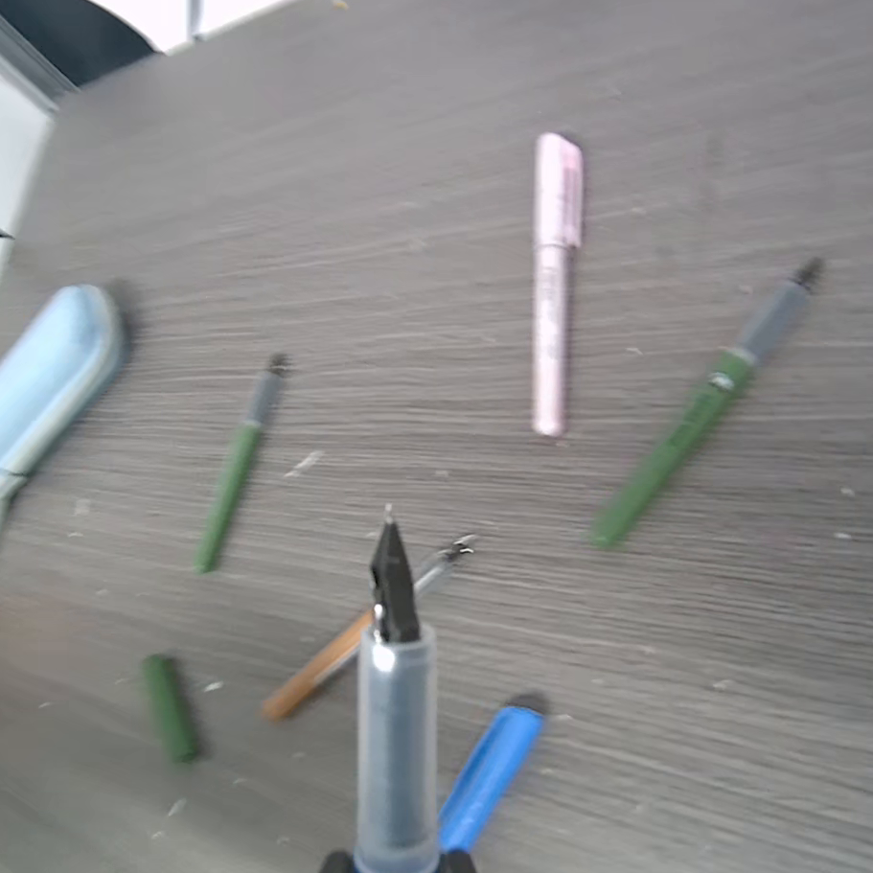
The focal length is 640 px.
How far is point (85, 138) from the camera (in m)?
0.60
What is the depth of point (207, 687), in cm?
33.8
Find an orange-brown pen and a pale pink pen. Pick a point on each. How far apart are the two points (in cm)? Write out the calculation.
Orange-brown pen: at (440, 570), depth ~ 28.3 cm
Pale pink pen: at (562, 159), depth ~ 29.9 cm
Offset across the image ~ 18.6 cm
Depth offset = 29.9 - 28.3 = 1.6 cm
Distance = sqrt(offset across the image**2 + depth offset**2) = sqrt(18.6**2 + 1.6**2) = 18.7 cm
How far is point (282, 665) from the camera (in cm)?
31.6
